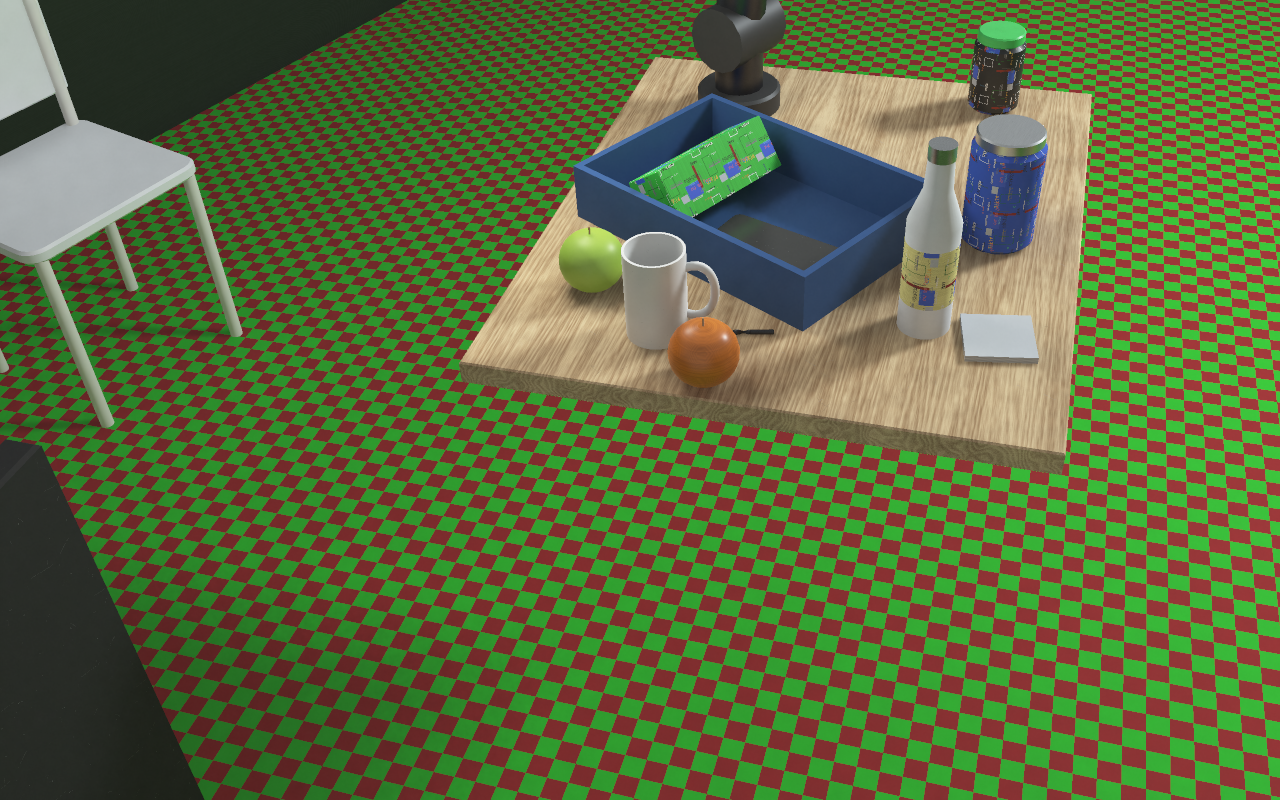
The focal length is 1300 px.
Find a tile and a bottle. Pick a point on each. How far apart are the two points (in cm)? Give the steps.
Tile: pixel (998, 338), depth ≈ 144.9 cm
Bottle: pixel (931, 248), depth ≈ 138.9 cm
Gap in the image plane ≈ 12.8 cm
Depth gap = 144.9 - 138.9 = 6.0 cm
Distance = √(gap in the image plane² + depth gap²) = √(12.8² + 6.0²) = 14.1 cm
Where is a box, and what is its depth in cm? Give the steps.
Position in the image: (711, 169)
Opposite edges: (693, 148), (721, 199)
Apparent size = √((721 - 693)² + (199 - 148)²) = 58 px
Real size ≈ 7.2 cm
Distance from the camera = focal length · real size / apparent size = 1300 · 7.2 / 58 = 161.4 cm
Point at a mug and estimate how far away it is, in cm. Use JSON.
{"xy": [659, 288], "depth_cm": 142.3}
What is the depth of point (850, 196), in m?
1.683
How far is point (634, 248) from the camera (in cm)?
146.1
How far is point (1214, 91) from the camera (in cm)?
378.8
